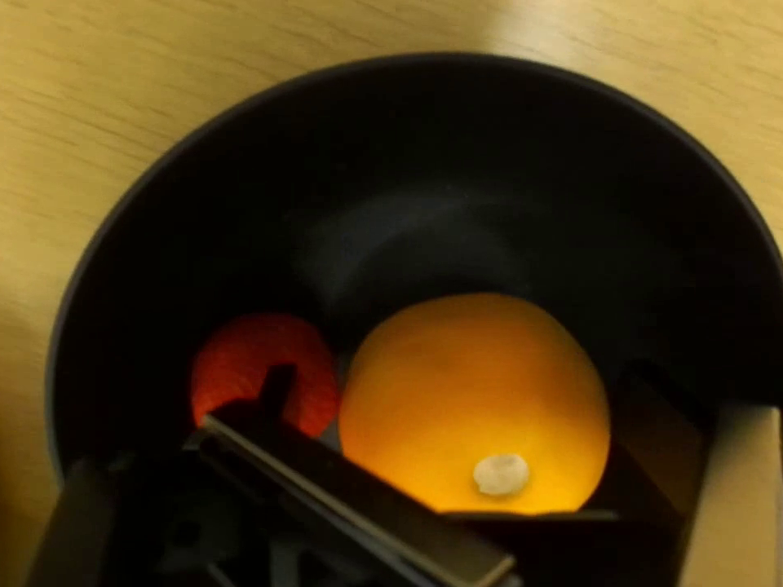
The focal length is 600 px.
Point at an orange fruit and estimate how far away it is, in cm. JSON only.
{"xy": [475, 390], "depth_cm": 14.0}
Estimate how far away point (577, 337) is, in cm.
18.5
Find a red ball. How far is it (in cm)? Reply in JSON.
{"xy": [262, 341], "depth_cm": 16.1}
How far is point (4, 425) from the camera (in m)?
0.213
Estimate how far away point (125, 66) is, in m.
0.167
